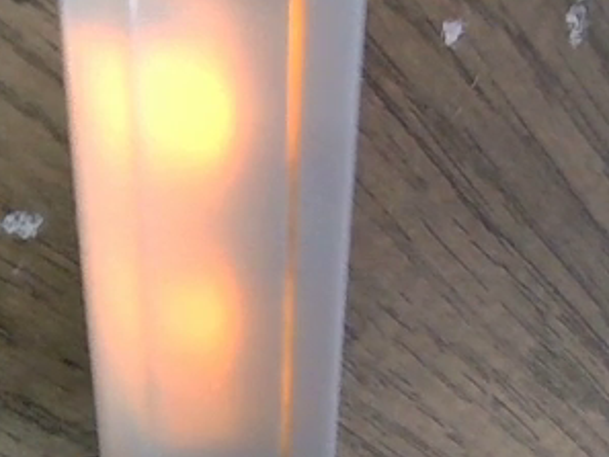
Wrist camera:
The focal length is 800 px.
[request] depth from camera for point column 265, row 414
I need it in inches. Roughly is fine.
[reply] around 2 inches
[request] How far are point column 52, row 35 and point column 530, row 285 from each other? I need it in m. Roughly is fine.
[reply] around 0.09 meters
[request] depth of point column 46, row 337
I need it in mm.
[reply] around 107 millimeters
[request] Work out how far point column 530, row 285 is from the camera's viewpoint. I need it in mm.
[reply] around 143 millimeters
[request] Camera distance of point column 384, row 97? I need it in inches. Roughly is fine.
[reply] around 5 inches
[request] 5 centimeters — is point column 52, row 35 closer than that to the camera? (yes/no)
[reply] no
